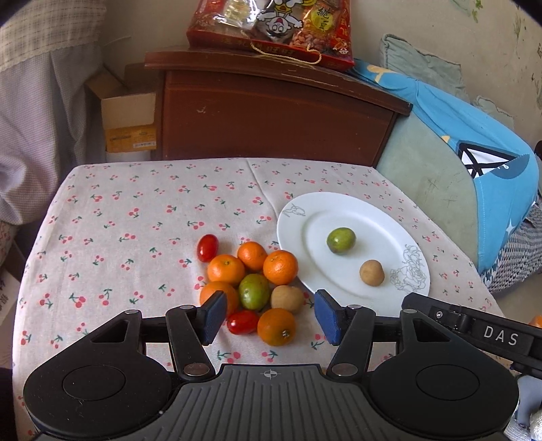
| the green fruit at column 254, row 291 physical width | 1 inch |
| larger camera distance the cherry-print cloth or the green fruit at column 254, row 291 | the cherry-print cloth |
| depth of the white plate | 12 inches |
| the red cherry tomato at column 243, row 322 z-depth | 7 inches |
